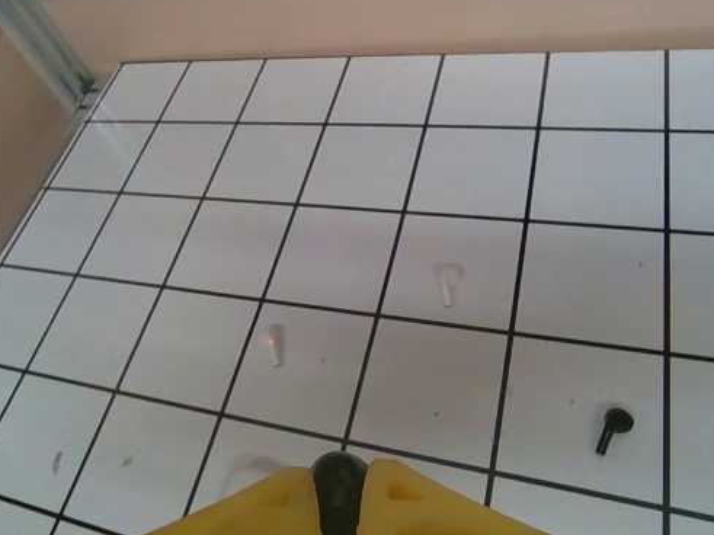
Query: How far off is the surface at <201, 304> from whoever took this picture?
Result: 48.7 cm.
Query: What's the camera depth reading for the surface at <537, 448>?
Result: 37.2 cm.
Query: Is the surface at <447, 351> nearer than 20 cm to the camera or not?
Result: No.
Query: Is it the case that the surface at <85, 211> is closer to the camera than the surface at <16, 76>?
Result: Yes.
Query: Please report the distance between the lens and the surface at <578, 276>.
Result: 43.0 cm.
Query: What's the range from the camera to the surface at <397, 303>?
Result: 44.9 cm.
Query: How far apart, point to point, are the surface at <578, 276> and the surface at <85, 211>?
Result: 47.3 cm.
